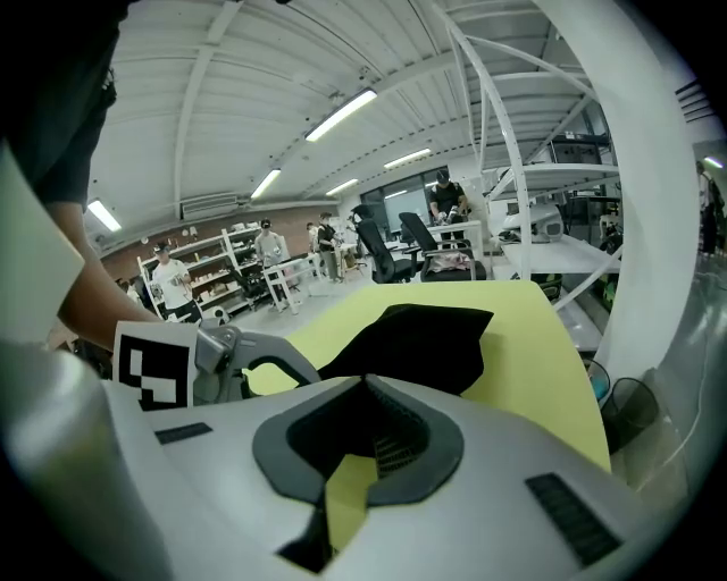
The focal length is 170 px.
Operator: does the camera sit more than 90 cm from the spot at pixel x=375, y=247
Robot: Yes.
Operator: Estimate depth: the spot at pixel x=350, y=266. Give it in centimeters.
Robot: ~388.7 cm.
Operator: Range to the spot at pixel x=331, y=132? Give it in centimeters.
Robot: ~245.5 cm.
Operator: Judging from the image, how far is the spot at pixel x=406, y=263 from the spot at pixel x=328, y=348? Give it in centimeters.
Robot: ~162.1 cm.
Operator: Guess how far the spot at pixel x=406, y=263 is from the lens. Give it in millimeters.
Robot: ~1840 mm.
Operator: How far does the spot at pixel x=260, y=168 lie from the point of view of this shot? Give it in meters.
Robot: ~2.830 m.
